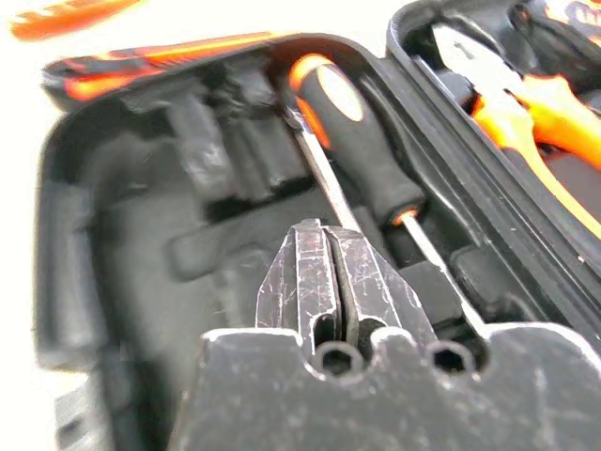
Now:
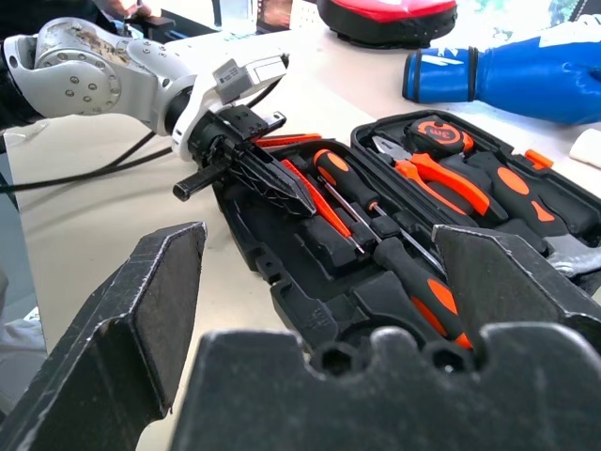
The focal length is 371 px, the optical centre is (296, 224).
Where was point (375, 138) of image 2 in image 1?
[439, 32]
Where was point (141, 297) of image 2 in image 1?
on the gripper
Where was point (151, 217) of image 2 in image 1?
out of view
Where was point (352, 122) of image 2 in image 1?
out of view
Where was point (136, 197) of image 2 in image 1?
out of view
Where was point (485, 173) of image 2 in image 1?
out of view
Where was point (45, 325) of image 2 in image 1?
out of view
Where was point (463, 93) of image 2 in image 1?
out of view
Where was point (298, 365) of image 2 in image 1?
on the gripper
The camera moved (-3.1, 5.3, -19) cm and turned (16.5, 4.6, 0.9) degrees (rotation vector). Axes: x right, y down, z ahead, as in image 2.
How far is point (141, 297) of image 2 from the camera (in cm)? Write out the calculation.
In image 1: it moves with the camera, so can't triangulate
Estimated depth ~ 6.2 cm
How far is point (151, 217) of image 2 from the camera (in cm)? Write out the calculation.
In image 1: out of view, so can't triangulate
Estimated depth ~ 30.0 cm
